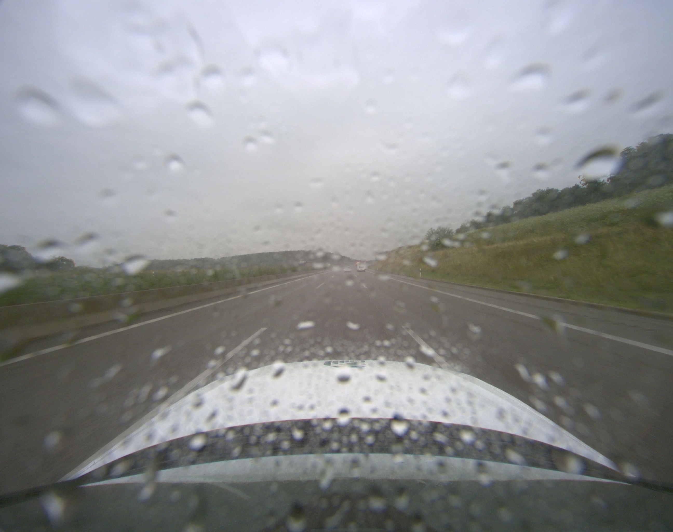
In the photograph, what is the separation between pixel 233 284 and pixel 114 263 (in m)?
7.33

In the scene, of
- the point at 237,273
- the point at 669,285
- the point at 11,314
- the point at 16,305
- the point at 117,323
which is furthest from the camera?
the point at 237,273

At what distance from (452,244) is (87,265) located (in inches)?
2165

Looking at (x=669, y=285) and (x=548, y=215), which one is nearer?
(x=669, y=285)

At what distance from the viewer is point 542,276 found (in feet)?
50.4

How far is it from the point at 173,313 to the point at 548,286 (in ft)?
59.9

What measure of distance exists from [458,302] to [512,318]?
304 cm

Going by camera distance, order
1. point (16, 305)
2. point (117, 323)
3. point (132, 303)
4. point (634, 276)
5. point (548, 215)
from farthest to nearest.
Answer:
point (548, 215) > point (634, 276) > point (132, 303) > point (117, 323) > point (16, 305)

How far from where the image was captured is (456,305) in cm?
921

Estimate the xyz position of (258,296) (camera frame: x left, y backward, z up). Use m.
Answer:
(4.34, -13.27, -1.66)

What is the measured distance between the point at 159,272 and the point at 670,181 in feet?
128

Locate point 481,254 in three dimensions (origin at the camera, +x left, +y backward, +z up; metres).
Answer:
(-15.19, -27.27, 1.04)

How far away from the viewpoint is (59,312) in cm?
621

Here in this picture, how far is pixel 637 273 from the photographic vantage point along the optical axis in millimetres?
10785

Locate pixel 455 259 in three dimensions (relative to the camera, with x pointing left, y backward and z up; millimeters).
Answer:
(-14861, -32806, 628)

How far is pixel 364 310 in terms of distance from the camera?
8.65 metres

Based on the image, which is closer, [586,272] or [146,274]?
[146,274]

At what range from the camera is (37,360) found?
4302 millimetres

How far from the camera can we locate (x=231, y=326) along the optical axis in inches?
257

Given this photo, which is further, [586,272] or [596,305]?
[586,272]

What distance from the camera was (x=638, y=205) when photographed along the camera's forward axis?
21.2 m

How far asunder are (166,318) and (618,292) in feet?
56.7

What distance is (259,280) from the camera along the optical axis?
67.1 ft
